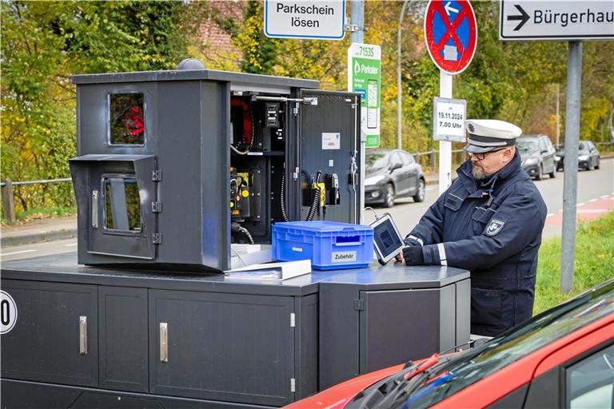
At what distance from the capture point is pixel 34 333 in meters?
5.68

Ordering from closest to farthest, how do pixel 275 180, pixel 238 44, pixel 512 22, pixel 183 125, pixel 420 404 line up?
1. pixel 420 404
2. pixel 183 125
3. pixel 275 180
4. pixel 512 22
5. pixel 238 44

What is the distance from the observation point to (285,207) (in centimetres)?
645

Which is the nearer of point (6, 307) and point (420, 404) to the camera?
point (420, 404)

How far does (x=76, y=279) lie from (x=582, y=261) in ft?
27.4

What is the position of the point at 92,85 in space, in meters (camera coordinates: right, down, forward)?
(-1.38, -0.76, 5.73)

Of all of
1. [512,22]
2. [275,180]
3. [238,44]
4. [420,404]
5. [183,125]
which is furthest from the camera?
[238,44]

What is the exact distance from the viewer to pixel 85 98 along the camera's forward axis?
577cm

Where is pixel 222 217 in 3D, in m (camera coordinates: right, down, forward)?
(-0.51, 0.08, 5.41)

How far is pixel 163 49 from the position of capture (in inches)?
989

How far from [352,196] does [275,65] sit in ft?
64.1

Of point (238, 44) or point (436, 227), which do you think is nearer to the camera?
point (436, 227)

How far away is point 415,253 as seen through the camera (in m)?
5.61

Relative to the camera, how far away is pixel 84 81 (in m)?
5.72

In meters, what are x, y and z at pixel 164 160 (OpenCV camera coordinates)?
(-0.86, -0.26, 5.35)

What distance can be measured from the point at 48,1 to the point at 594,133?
5143 cm

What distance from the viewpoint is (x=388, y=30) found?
1229 inches

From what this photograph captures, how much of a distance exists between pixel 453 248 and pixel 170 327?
1.79 m

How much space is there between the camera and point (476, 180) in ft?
18.7

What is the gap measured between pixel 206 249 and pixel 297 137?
4.57 ft

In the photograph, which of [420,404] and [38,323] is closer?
[420,404]

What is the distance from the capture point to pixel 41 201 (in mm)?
23062

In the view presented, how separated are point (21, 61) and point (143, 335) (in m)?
18.1
